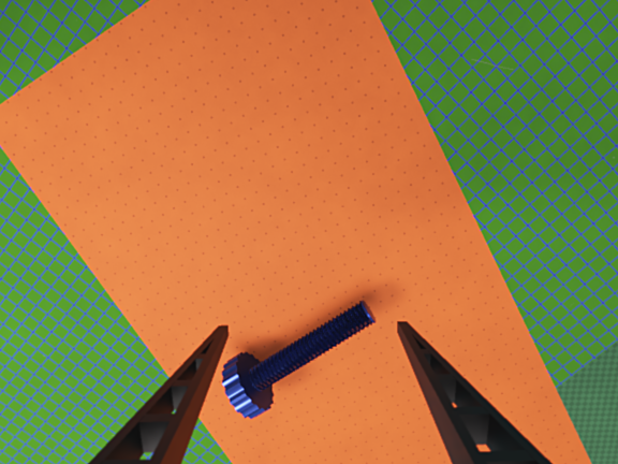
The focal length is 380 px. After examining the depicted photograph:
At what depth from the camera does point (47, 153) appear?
0.925ft

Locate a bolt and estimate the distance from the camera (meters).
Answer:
(255, 378), 0.283 meters

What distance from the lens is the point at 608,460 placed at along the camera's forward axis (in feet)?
3.39

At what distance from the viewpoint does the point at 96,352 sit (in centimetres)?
32.1

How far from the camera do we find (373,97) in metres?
0.26

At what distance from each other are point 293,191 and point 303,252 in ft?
0.16

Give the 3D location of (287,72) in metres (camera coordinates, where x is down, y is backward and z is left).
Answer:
(-0.111, -0.262, 0.015)

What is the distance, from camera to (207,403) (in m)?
0.33

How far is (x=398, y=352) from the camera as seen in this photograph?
309 millimetres

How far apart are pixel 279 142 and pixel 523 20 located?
18.1cm

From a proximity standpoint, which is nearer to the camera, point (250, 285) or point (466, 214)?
point (466, 214)

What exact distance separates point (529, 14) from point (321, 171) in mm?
171

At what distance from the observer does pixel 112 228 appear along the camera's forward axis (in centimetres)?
29.4

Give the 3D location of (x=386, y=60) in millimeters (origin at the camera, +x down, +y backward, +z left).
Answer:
(-117, -257, -53)

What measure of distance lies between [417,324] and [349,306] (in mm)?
58

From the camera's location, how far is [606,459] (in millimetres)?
1033
